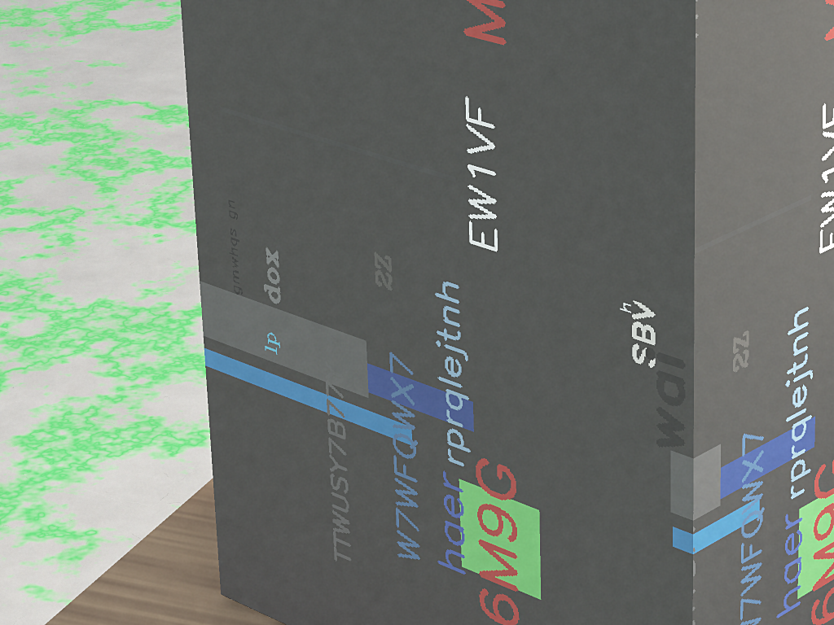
**What's the camera depth reading for point (x=67, y=147) in meters? Number only.**
2.98

**how far away is point (x=820, y=401) from the camera in this shot
Give it in meters. Number only.**
0.69

**i need the depth for point (x=287, y=473)
Give it in meters. Number only.**
0.77

